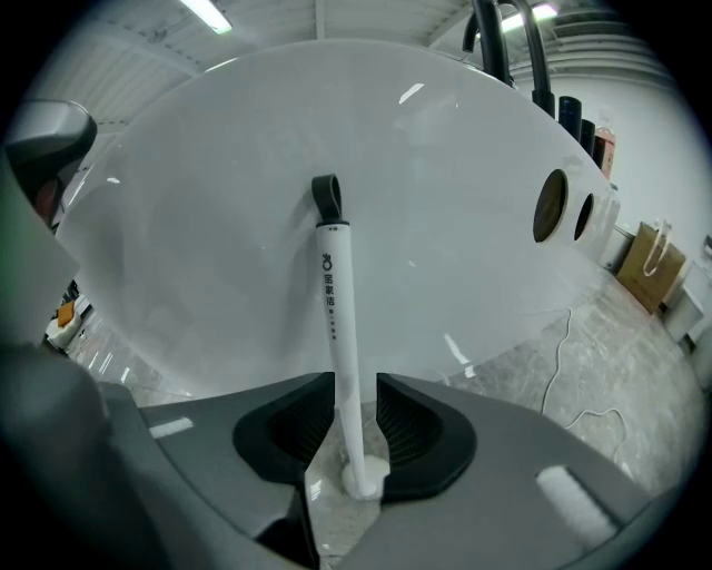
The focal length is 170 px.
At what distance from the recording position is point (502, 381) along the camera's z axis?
0.356 meters
